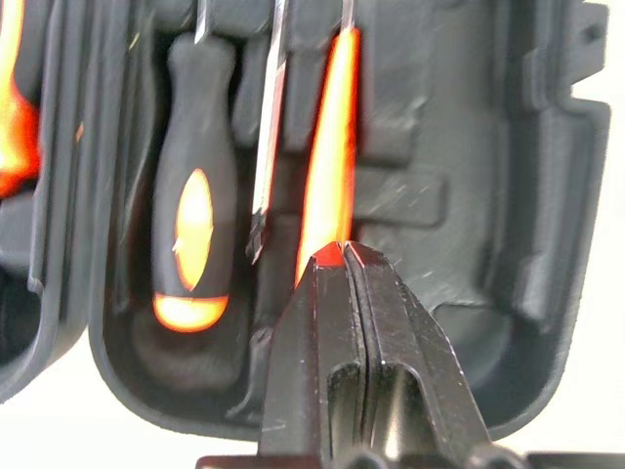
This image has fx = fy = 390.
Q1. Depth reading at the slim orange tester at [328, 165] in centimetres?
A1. 11.0

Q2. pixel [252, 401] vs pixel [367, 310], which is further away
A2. pixel [252, 401]

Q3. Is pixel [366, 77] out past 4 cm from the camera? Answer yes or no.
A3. Yes.

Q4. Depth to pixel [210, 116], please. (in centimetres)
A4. 10.6

